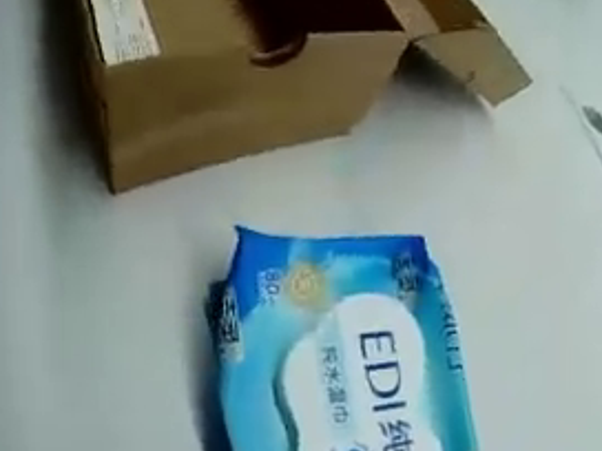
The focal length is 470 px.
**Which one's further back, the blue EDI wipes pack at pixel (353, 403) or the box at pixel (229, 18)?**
The box

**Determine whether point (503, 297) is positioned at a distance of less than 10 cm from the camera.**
Nope

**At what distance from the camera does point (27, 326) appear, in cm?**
Approx. 19.8 cm

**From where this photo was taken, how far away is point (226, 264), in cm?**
Approx. 24.2 cm

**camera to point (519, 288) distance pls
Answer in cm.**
Approx. 29.0 cm

